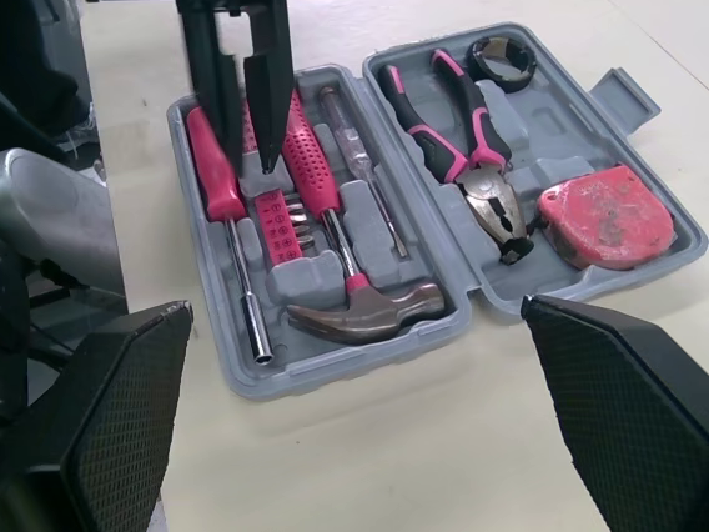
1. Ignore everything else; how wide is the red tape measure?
60 millimeters
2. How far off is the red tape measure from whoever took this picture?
254 millimeters
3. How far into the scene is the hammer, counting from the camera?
236 millimeters
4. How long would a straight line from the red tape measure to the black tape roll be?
148 millimeters
